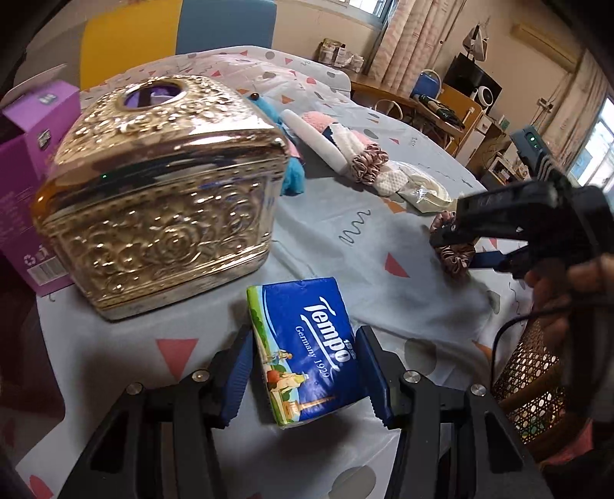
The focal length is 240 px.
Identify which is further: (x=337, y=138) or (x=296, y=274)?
(x=337, y=138)

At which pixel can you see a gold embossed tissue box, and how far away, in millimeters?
(161, 200), 80 millimeters

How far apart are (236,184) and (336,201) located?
148 mm

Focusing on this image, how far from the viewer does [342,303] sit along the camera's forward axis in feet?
0.401

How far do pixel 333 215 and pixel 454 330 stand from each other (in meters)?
0.151

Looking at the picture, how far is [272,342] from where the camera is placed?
0.101 m

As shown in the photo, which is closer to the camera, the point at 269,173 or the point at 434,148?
the point at 269,173

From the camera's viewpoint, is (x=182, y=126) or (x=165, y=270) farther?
(x=165, y=270)

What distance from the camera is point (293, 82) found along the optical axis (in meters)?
0.372

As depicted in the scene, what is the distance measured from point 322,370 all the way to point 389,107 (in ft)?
3.884

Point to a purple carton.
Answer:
[27, 184]

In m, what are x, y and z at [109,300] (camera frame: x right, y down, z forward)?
(-0.108, 0.018, 0.096)

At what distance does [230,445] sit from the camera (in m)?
0.093

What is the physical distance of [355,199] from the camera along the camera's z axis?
24.0cm

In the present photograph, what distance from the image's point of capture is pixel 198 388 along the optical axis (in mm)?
66

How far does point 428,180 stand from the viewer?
0.811 ft

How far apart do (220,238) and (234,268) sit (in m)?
0.030

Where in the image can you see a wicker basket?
[529,388]

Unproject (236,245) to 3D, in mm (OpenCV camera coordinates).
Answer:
(-39, -13, 128)

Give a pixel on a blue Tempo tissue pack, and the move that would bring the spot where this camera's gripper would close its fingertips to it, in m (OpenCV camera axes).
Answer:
[302, 349], offset (-0.001, 0.002, -0.029)

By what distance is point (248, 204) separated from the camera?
11.0 cm
